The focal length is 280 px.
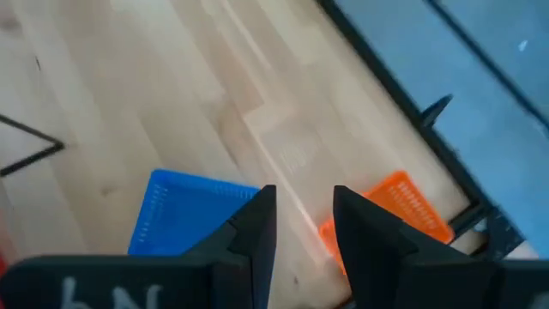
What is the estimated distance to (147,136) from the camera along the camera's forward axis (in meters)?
0.432

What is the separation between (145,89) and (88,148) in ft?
0.408

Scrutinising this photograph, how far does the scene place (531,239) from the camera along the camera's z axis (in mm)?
441

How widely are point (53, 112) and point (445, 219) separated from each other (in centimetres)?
63.7

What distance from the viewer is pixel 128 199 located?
40.2cm

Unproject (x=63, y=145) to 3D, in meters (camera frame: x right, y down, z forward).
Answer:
(-0.314, -0.014, 0.414)

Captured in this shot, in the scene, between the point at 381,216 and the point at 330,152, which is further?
the point at 330,152

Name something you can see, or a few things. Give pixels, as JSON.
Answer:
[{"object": "orange basket", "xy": [403, 210]}]

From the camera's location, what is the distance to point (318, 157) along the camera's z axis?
1.484ft

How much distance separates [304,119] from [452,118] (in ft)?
0.986

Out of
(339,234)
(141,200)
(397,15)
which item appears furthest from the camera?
(397,15)

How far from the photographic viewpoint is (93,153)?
0.415 m

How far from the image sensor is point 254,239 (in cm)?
6.7

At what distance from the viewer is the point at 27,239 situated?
37.2cm

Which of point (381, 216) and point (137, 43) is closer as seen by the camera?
point (381, 216)

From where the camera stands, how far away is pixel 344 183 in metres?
0.445

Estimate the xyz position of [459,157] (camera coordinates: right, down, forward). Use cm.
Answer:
(31.1, 0.5, 46.6)

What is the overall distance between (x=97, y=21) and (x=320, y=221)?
0.502 m
